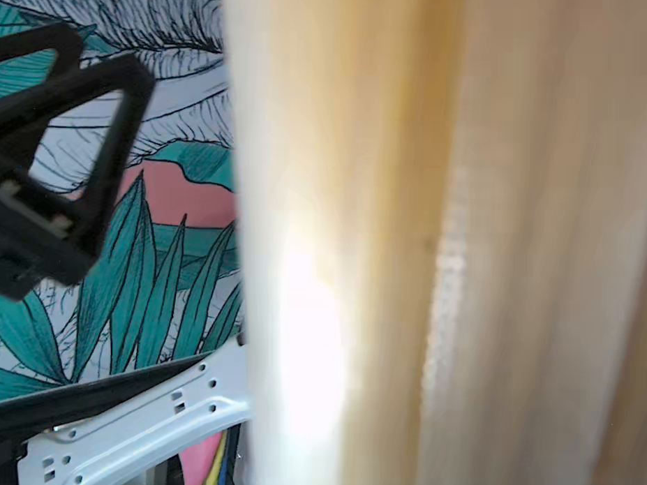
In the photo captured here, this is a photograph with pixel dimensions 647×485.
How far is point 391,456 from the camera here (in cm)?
5.4

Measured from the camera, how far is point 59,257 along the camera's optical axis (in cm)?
20.7

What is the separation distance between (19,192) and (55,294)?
530 millimetres

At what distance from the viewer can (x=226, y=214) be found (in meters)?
0.730

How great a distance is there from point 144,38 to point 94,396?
1.521ft

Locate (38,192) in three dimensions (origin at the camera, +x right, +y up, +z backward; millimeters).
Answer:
(-102, 18, -198)

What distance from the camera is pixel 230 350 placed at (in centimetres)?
44.2

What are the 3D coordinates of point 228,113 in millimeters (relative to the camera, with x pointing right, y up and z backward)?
(-119, 163, -661)

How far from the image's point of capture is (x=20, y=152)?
199mm

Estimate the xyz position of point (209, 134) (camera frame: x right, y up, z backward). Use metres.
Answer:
(-0.144, 0.136, -0.663)

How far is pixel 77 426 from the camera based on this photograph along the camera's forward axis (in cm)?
45.2

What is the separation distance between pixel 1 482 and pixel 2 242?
0.333 meters

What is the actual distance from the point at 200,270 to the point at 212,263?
0.061ft

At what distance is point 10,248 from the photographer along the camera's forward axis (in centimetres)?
19.8

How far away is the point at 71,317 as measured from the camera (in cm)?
69.4

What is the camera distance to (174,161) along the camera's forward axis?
65.8cm

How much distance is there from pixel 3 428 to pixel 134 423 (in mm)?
349
